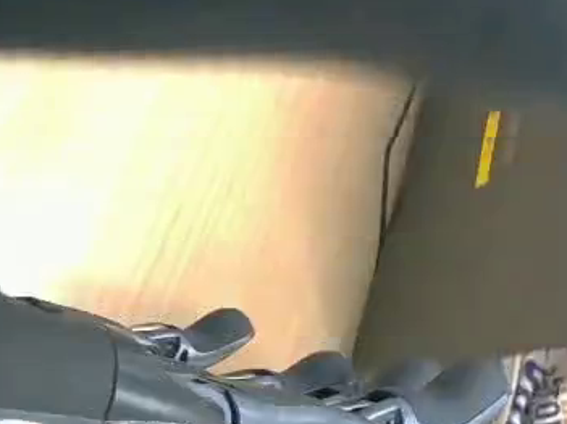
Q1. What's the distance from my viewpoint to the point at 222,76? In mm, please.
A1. 452 millimetres

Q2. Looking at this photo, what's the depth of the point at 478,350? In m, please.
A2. 0.429 metres

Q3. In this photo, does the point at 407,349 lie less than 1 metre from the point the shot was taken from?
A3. Yep

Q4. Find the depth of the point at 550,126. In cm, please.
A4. 48.0 centimetres

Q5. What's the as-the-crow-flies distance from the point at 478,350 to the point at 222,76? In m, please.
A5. 0.238 metres

